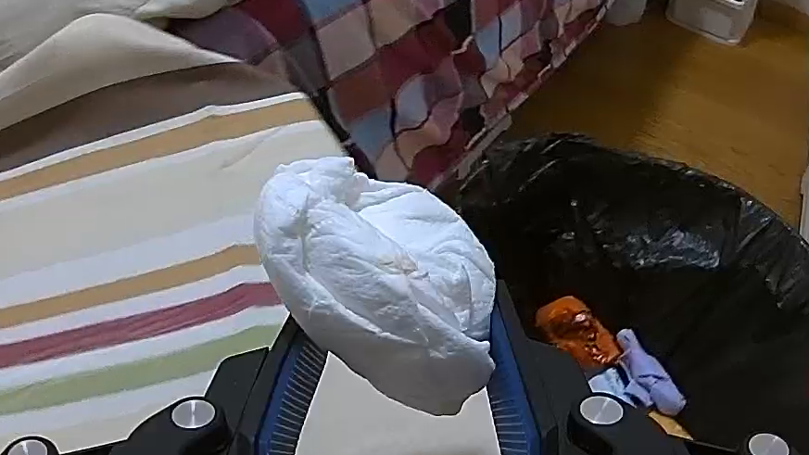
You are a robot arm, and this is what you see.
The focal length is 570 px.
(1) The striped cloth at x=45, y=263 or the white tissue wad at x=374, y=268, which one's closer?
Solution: The white tissue wad, I think.
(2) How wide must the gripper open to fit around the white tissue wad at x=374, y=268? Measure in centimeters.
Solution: That'd be about 5 cm.
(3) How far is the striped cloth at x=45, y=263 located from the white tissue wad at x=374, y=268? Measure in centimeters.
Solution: Around 20 cm, point to point.
